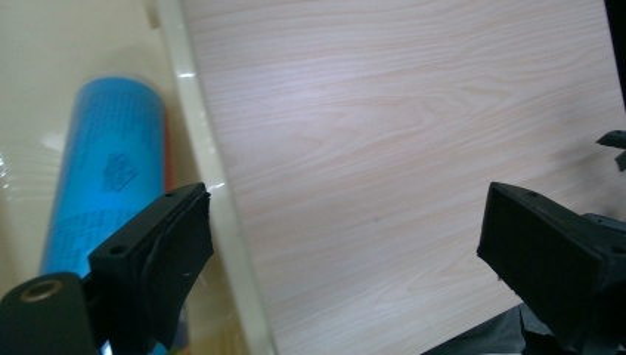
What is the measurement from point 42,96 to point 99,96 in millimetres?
87

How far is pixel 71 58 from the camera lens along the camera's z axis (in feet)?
0.79

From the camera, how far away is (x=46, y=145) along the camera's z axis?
0.776 ft

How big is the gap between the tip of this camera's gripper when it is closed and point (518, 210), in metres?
0.05

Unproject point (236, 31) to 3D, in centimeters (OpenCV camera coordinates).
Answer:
(-6.7, -12.7, 27.9)

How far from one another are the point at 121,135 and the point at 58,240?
0.207 ft

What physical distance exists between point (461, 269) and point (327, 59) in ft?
0.87

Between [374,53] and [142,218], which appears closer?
[142,218]

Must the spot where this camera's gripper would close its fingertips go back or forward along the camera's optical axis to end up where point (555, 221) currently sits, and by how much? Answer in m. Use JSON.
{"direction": "back", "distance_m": 0.041}

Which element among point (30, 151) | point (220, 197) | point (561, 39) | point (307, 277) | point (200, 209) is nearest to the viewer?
point (200, 209)

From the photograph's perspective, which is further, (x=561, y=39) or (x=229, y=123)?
(x=561, y=39)

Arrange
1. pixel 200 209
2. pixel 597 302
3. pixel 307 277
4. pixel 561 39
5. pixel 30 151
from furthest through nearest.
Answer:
pixel 561 39
pixel 307 277
pixel 30 151
pixel 200 209
pixel 597 302

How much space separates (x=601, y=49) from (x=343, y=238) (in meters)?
0.43

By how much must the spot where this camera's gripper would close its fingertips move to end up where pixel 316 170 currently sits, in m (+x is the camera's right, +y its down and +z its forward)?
(-0.006, -0.014, 0.189)

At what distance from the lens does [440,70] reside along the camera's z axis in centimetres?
34.3

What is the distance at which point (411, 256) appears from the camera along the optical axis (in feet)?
1.09

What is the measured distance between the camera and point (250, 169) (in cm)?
28.3

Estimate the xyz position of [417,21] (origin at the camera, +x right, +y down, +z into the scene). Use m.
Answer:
(0.109, -0.164, 0.334)

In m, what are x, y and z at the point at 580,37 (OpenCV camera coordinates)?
(0.341, -0.178, 0.405)

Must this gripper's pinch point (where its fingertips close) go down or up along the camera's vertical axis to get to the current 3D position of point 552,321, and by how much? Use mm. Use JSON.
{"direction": "down", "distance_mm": 26}

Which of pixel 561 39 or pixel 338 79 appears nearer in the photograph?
pixel 338 79

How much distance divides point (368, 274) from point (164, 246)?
27.3 centimetres

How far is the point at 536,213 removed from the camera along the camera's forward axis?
0.08 meters

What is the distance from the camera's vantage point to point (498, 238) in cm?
9.1

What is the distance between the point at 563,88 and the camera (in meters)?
0.40

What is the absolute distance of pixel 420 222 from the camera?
0.34 m

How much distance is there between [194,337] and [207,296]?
0.04 m
